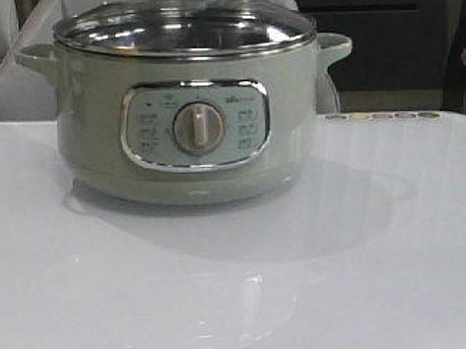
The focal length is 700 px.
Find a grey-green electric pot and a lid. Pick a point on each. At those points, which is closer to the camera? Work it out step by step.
Grey-green electric pot: pixel (184, 84), depth ≈ 55.0 cm
Lid: pixel (188, 20), depth ≈ 61.2 cm
Depths: 55.0 < 61.2
Answer: grey-green electric pot
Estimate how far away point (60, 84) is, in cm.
61.7
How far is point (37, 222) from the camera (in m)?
0.611
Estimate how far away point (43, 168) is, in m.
0.733
